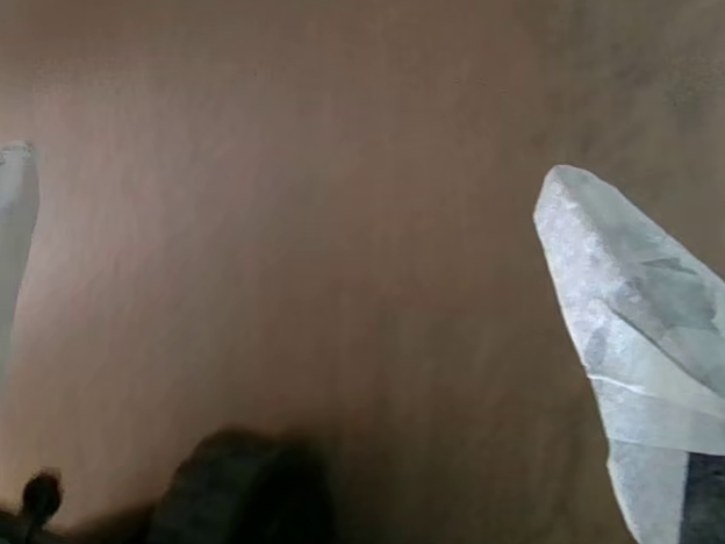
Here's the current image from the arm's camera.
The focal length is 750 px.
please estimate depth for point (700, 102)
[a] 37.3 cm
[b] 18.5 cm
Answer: [a]
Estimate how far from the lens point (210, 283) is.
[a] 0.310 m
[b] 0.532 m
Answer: [b]
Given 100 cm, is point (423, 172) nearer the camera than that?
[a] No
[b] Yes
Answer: [b]
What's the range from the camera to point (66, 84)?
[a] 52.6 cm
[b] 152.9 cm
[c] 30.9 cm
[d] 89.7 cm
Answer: [a]
